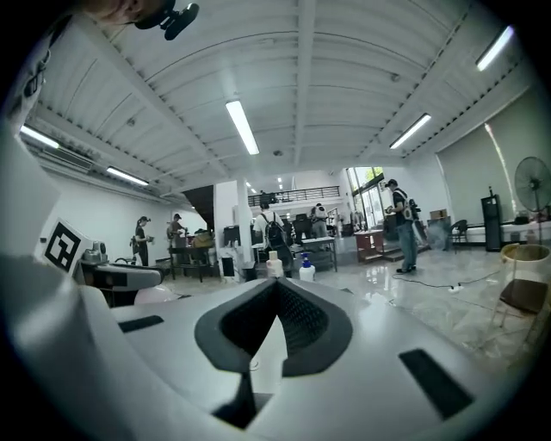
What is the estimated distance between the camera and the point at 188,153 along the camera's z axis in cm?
268.8

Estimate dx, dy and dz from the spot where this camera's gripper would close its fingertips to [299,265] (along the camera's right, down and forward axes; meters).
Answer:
(0.659, 1.384, 3.392)

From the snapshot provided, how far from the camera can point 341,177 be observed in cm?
491.7

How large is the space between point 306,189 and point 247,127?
3.541 metres

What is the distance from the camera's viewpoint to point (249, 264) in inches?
129.29

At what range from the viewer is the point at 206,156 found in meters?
2.615

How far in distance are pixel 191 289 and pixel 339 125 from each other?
190.85 inches

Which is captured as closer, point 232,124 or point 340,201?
point 232,124

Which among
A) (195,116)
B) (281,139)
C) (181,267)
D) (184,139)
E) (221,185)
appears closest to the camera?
(195,116)

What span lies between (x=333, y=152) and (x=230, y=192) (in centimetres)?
398.5

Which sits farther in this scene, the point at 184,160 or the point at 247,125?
the point at 184,160

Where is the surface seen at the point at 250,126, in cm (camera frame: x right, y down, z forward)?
(-47.7, -168.5, 217.1)

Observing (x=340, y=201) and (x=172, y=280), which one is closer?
(x=172, y=280)

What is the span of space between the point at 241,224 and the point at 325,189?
348.0 centimetres

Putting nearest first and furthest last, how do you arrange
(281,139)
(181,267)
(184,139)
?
(184,139) < (281,139) < (181,267)

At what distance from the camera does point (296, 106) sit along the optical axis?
178.1 centimetres

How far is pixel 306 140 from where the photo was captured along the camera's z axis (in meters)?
2.736

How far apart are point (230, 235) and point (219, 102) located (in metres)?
3.268

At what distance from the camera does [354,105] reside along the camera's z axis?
65.64 inches

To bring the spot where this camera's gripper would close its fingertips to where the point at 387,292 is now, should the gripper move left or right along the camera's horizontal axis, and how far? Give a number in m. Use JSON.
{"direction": "right", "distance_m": 1.735}

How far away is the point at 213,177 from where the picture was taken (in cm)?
384.2

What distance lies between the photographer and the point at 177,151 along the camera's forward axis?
248.4 centimetres

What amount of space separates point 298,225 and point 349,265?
181.4 centimetres

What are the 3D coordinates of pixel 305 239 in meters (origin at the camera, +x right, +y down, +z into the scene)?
(0.853, 0.708, 3.719)

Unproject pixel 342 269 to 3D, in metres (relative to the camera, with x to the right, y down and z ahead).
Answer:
(1.681, 1.383, 2.959)

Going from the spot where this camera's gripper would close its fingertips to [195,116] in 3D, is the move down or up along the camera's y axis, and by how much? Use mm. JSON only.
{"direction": "up", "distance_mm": 1722}

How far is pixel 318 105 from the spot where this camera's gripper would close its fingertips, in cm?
261.3
